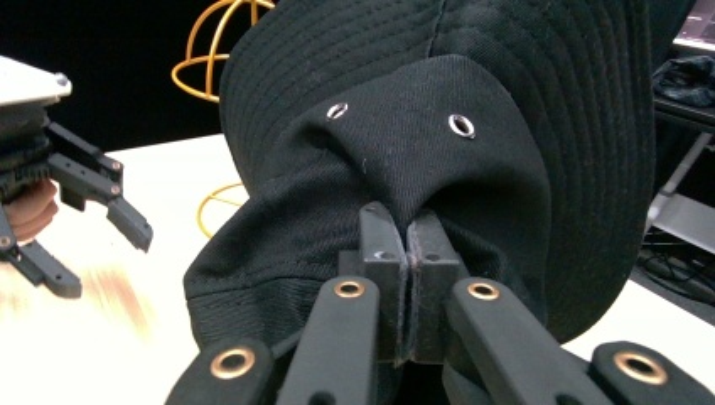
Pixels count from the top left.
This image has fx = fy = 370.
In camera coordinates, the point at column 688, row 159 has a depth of 123 centimetres.
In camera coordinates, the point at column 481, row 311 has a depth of 7 centimetres.
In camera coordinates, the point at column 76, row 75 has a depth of 97 centimetres.
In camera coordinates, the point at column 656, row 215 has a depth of 135 centimetres.
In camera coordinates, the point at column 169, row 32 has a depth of 106 centimetres.
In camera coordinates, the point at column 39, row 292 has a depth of 35 centimetres.
